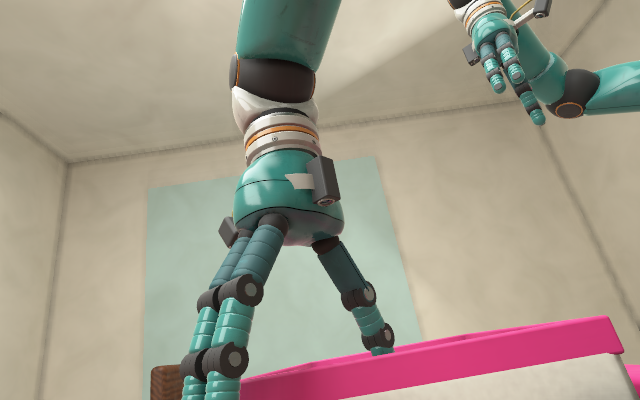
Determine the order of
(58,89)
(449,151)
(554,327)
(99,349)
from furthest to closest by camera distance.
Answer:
1. (449,151)
2. (99,349)
3. (58,89)
4. (554,327)

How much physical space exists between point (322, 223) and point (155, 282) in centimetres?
257.2

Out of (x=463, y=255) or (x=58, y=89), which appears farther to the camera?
(x=463, y=255)

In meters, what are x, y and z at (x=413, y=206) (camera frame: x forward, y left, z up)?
(2.730, -0.717, -0.050)

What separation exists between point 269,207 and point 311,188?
33 mm

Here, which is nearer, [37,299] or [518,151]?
[37,299]

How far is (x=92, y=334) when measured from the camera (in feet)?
7.758

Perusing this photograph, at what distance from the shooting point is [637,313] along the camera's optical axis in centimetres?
237.2

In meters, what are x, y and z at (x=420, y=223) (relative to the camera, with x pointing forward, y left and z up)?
(2.675, -0.755, -0.177)

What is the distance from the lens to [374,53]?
2.344 meters

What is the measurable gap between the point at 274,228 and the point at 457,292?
2.542 metres

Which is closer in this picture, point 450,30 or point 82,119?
point 450,30

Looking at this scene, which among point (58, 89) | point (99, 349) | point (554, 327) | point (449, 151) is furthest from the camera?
point (449, 151)

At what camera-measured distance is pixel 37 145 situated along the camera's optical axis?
255.8cm

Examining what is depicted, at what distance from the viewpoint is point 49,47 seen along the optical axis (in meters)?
1.914

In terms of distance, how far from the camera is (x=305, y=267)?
8.277 feet

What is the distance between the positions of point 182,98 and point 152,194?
80.6cm

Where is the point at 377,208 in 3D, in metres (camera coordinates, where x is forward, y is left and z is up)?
(2.702, -0.436, -0.064)

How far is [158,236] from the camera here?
8.573 feet

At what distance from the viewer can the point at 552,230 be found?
265.4 centimetres

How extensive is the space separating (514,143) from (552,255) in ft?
3.119

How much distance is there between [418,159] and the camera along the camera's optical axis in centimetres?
289.4

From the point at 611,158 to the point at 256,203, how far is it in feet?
9.700
